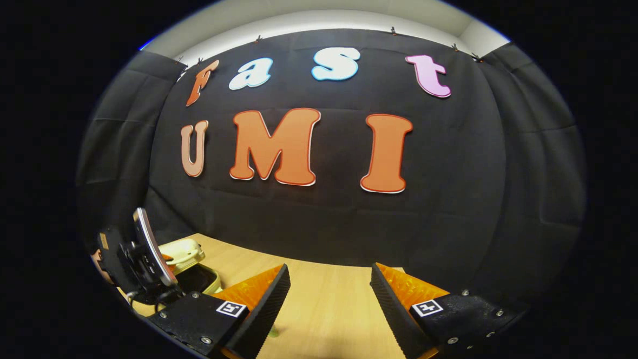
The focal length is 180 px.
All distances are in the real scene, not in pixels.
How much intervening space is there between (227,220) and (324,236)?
0.435 meters

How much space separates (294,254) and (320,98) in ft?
2.221

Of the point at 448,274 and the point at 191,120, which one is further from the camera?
the point at 191,120

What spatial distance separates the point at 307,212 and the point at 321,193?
94 millimetres

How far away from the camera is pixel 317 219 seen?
616 mm

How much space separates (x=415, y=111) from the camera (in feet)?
1.673

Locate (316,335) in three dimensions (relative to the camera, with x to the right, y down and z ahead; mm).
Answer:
(-12, 438, 276)

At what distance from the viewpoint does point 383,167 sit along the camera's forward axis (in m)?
0.555

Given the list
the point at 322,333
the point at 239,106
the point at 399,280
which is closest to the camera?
the point at 399,280

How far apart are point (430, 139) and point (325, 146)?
0.362 meters

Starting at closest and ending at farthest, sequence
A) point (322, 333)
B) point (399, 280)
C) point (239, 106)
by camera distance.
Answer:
1. point (399, 280)
2. point (322, 333)
3. point (239, 106)

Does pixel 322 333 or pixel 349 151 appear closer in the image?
pixel 322 333

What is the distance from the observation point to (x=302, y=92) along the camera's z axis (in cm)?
57.7

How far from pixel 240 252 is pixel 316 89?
0.809 m

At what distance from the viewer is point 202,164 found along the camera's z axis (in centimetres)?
68.4

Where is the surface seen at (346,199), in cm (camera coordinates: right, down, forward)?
(9.1, 7.4, 58.9)

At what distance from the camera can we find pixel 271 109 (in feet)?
1.982

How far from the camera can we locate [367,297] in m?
0.459

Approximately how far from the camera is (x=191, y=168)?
0.702 metres

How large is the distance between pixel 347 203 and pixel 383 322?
46.3cm

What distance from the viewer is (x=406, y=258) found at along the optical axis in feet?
1.892

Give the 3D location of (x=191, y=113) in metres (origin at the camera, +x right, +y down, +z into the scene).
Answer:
(-0.649, -0.409, 0.682)

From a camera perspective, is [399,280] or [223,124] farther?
[223,124]
